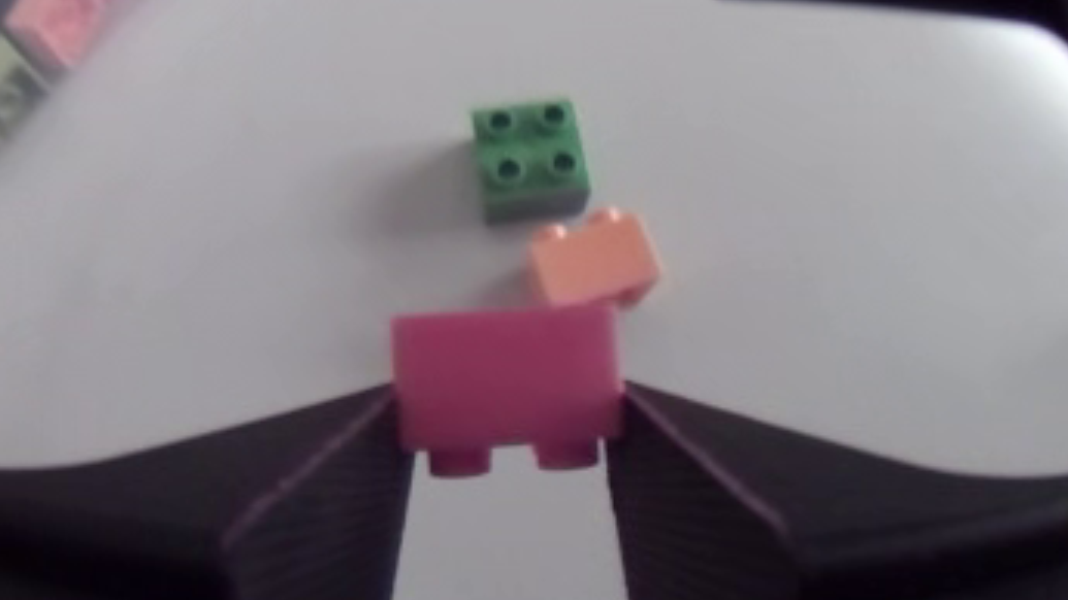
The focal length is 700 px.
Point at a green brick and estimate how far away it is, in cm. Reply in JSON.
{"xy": [534, 159], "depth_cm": 20.6}
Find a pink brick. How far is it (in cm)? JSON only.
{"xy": [509, 385], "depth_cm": 9.4}
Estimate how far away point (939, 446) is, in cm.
19.4
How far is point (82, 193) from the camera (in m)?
0.219
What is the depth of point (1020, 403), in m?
0.198
